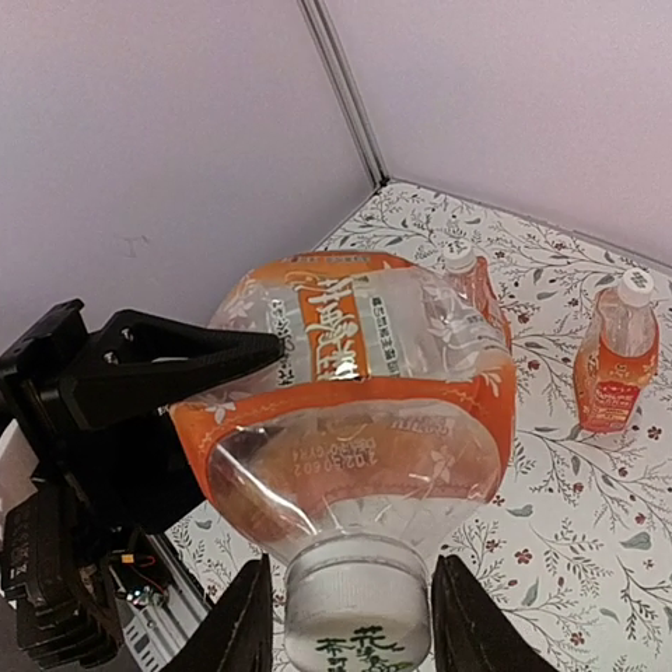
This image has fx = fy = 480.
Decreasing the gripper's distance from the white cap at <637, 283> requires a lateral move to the right.
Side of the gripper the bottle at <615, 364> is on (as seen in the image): right
